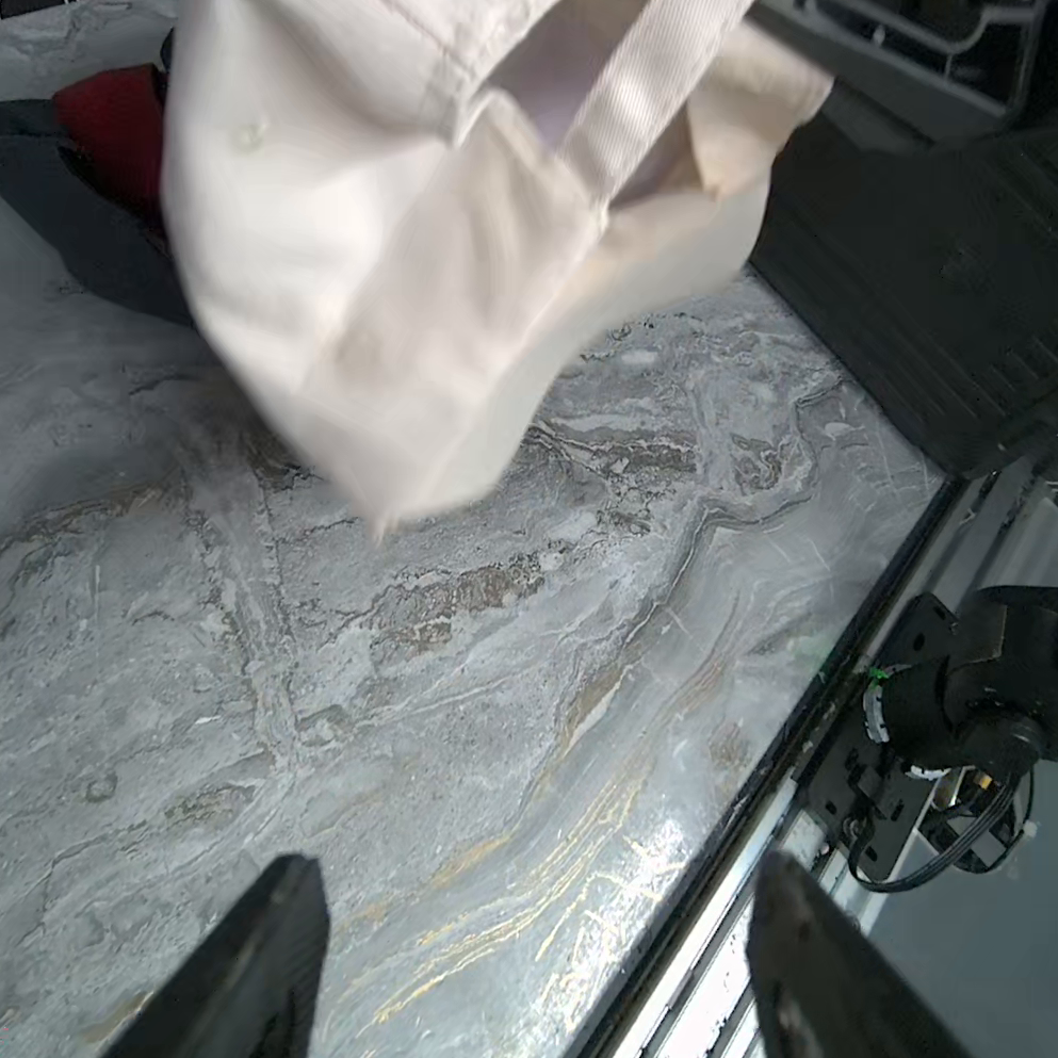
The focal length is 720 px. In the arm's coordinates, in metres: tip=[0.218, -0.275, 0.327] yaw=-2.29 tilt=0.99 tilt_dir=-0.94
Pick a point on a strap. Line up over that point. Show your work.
Strap: pixel (606, 141)
Where the gripper would land: (343, 892)
Error right in the picture ≈ 0.012 m
Error up in the picture ≈ 0.132 m
Picture right, in the arm's axes = (cos(yaw), sin(yaw)) = (cos(-2.29), sin(-2.29)) = (-0.659, -0.752)
Picture up, in the arm's axes = (-sin(yaw), cos(yaw)) = (0.752, -0.659)
Move = error right · picture right + error up · picture up = 0.012 · (-0.659, -0.752) + 0.132 · (0.752, -0.659) = (0.091, -0.096) m
Target = tip + move = (0.218, -0.275) + (0.091, -0.096) = (0.309, -0.371) m
Length of the move = √(0.091² + (-0.096)²) = 0.132 m
Lined up before the move (within 0.02 m)? 0.132 ≥ 0.02, so no
